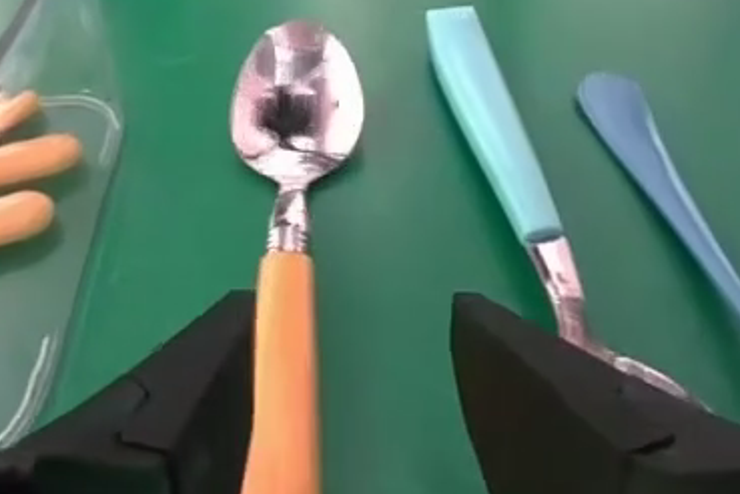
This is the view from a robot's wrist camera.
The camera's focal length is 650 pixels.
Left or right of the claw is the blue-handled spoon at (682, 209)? right
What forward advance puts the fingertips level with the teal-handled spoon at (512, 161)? 7.2 cm
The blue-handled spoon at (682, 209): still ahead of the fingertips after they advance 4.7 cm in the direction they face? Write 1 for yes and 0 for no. 1
